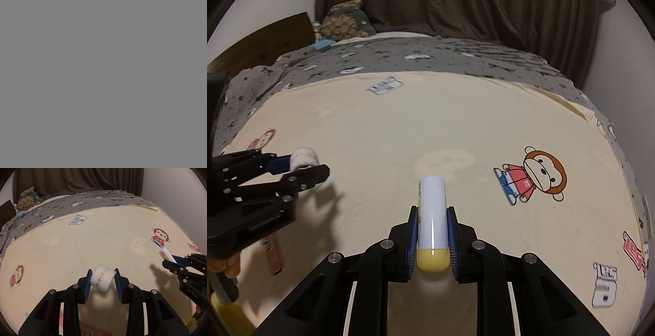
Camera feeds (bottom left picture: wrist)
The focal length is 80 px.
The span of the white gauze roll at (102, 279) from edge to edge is three centimetres.
